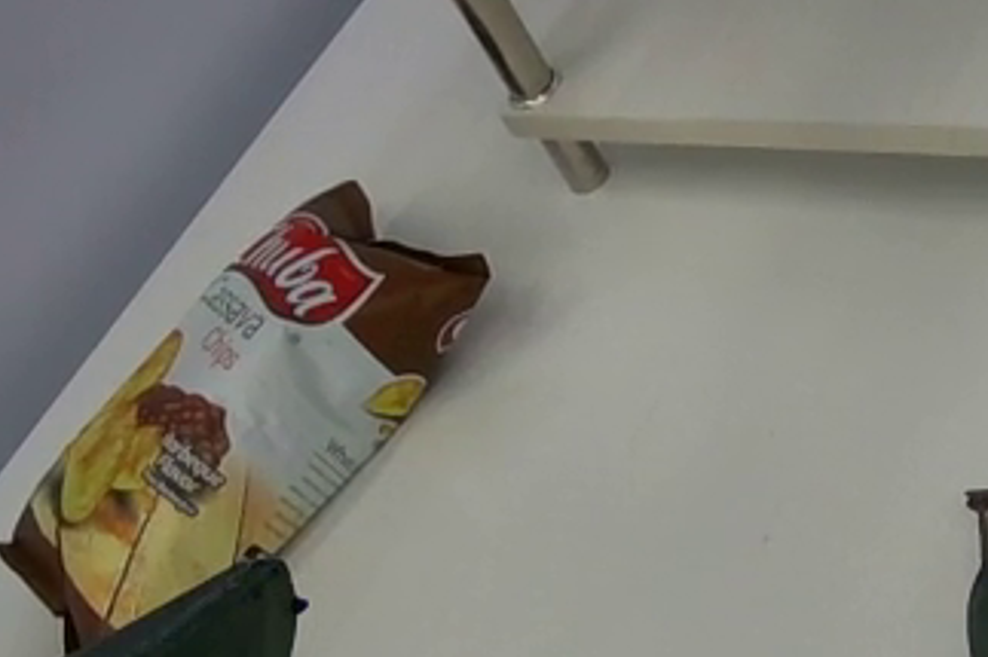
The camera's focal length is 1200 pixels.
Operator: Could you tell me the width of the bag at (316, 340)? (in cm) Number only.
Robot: 12.0
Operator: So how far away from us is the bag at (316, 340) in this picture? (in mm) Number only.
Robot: 566
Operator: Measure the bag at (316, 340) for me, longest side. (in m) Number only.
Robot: 0.235
